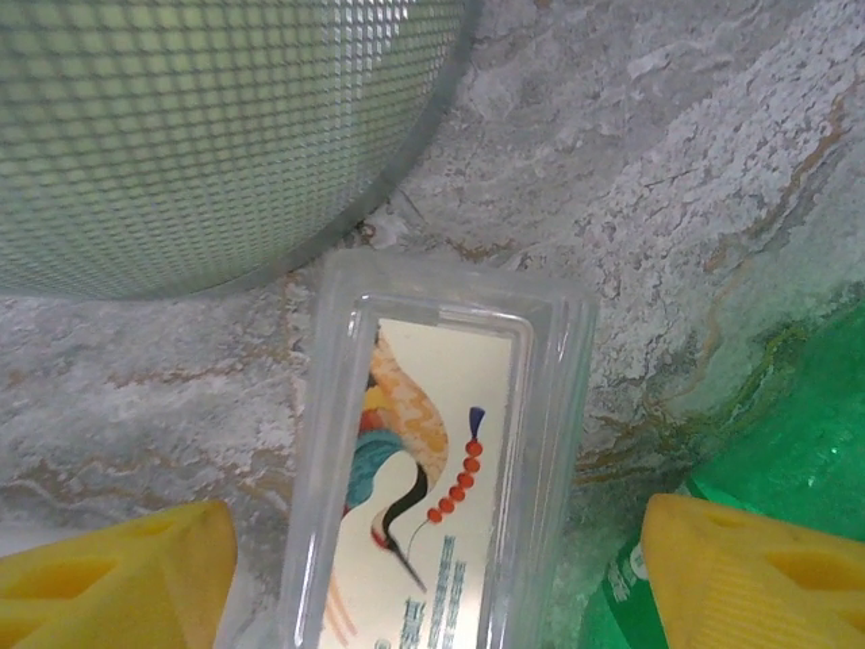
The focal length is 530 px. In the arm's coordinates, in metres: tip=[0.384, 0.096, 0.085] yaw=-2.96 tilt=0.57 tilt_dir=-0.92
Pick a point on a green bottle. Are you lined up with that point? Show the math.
Green bottle: at (794, 467)
Where the gripper would land: (449, 514)
Error right in the picture ~ 0.074 m
Error up in the picture ~ 0.001 m
Picture right, in the arm's axes = (cos(yaw), sin(yaw)) = (cos(-2.96), sin(-2.96)) = (-0.984, -0.181)
Picture up, in the arm's axes = (-sin(yaw), cos(yaw)) = (0.181, -0.984)
Move = error right * picture right + error up * picture up = 0.074 * (-0.984, -0.181) + 0.001 * (0.181, -0.984) = (-0.073, -0.014) m
New position = tip + move = (0.384, 0.096) + (-0.073, -0.014) = (0.311, 0.082) m
Length of the move = sqrt((-0.073)**2 + (-0.014)**2) = 0.074 m
Lined up (within 0.02 m)? 0.074 >= 0.02, so no
